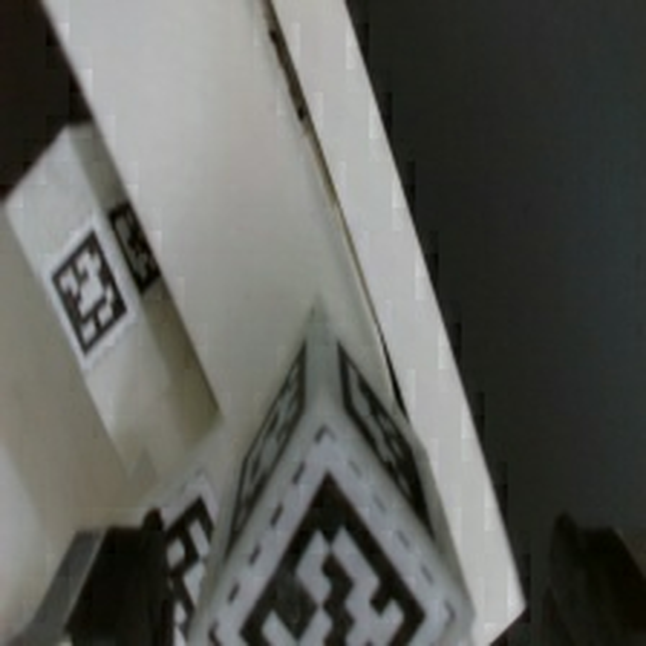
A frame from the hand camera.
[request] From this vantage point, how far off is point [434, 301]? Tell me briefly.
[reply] 0.164m from the camera.
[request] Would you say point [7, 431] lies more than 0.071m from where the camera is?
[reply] Yes.
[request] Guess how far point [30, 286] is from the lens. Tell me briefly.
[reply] Maybe 0.116m.
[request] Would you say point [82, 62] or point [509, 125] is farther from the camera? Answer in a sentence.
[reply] Point [509, 125] is further.
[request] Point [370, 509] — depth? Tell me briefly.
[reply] Somewhere near 0.065m.
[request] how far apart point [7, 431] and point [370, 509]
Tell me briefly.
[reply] Roughly 0.080m in a straight line.
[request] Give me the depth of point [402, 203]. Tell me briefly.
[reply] Roughly 0.158m from the viewpoint.
